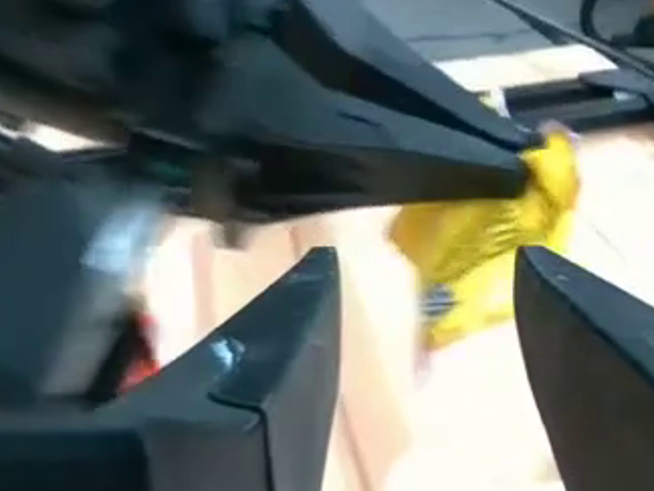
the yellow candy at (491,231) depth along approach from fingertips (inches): 2
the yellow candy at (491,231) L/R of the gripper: right
